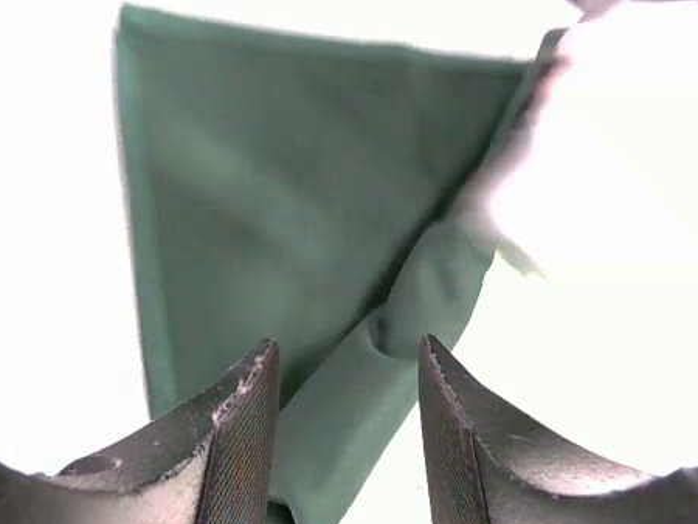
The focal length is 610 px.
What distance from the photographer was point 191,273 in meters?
0.21

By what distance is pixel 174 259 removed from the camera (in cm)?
20.9

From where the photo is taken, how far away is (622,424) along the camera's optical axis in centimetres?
30.9

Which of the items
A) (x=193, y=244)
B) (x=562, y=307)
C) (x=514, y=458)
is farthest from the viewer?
(x=562, y=307)

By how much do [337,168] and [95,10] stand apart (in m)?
0.10

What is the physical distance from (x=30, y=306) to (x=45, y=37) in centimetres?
8.7

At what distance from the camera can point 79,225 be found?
0.642 ft

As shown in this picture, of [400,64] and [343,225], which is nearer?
[343,225]

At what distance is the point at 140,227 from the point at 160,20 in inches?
2.95

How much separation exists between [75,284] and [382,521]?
0.14m

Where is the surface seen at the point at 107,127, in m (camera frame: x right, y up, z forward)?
(-0.081, 0.045, 0.204)

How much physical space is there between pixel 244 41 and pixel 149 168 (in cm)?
6.3

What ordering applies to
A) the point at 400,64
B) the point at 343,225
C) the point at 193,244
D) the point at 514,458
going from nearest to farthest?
the point at 514,458 < the point at 193,244 < the point at 343,225 < the point at 400,64

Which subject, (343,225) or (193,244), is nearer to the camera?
(193,244)

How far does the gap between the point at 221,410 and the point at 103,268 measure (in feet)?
0.39

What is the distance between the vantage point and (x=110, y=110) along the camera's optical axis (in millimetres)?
205

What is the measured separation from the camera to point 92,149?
0.659ft

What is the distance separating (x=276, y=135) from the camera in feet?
0.77

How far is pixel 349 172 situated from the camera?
0.810 ft

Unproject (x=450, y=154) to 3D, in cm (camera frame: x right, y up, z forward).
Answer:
(4.5, 4.8, 27.1)

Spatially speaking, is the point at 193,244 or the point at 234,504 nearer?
the point at 234,504

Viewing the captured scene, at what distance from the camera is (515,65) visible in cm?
29.6

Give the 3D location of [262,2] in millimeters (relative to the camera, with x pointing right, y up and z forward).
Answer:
(-34, 101, 238)
